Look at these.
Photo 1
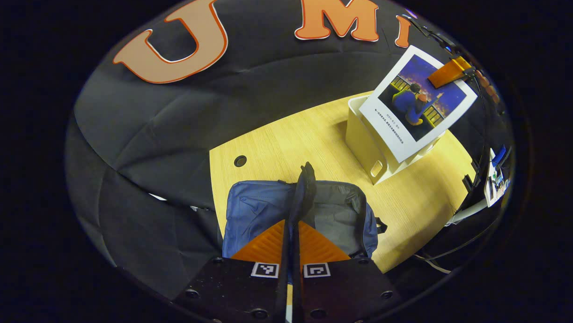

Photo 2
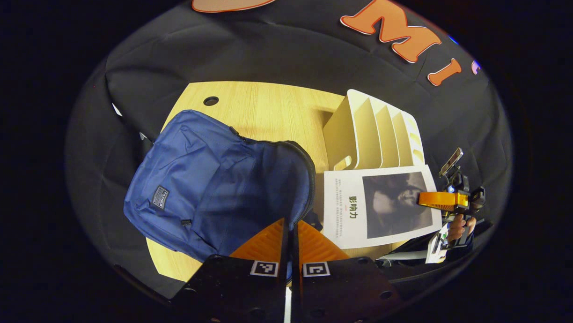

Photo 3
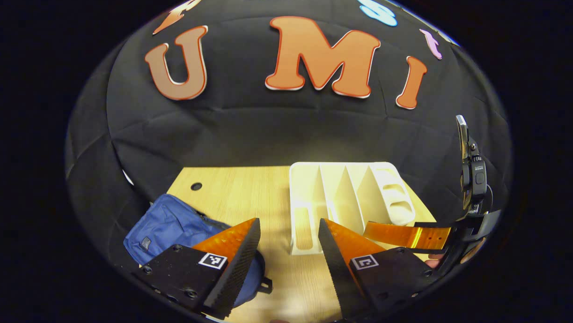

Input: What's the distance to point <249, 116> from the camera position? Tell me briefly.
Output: 50.6 cm from the camera.
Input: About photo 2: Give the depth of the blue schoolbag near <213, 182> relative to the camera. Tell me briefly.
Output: Around 25.2 cm.
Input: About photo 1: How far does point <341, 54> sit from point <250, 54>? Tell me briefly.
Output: About 34.6 cm.
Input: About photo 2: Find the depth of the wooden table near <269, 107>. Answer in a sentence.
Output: I'd estimate 51.1 cm.
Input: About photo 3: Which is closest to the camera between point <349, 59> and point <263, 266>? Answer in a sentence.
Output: Pretty sure it's point <263, 266>.
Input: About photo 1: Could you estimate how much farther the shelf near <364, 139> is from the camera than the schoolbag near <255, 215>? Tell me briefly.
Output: 6.9 cm.
